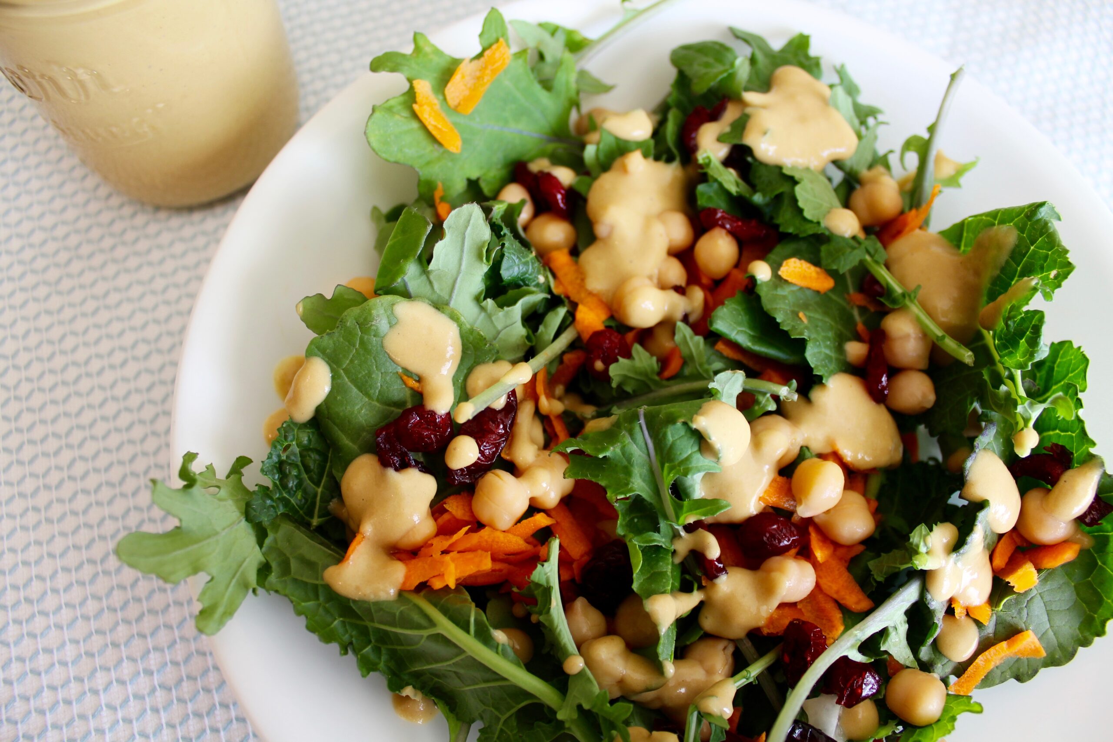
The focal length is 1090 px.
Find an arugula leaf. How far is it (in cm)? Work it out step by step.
Location: (480, 130)
Edge pixels: (366, 130), (571, 112)
Size in pixels = √((571 - 366)² + (130 - 112)²) = 206 px
Actual size ≈ 4.9 cm
Distance from the camera = focal length × actual size / size in pixels = 1090 × 4.9 / 206 = 25.9 cm
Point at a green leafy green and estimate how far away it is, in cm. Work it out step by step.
Location: (203, 540)
Edge pixels: (191, 453), (214, 633)
Size in pixels = √((214 - 191)² + (633 - 453)²) = 181 px
Actual size ≈ 3.4 cm
Distance from the camera = focal length × actual size / size in pixels = 1090 × 3.4 / 181 = 20.5 cm
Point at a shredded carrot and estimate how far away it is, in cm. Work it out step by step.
Location: (995, 659)
Edge pixels: (948, 690), (1035, 637)
Size in pixels = √((1035 - 948)² + (690 - 637)²) = 102 px
Actual size ≈ 2.1 cm
Distance from the camera = focal length × actual size / size in pixels = 1090 × 2.1 / 102 = 22.4 cm
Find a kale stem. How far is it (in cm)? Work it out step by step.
Location: (508, 386)
Edge pixels: (456, 420), (577, 331)
Size in pixels = √((577 - 456)² + (420 - 331)²) = 150 px
Actual size ≈ 3.2 cm
Distance from the camera = focal length × actual size / size in pixels = 1090 × 3.2 / 150 = 23.3 cm
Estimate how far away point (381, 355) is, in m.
0.220
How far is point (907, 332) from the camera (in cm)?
24.0
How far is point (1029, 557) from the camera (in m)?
0.227
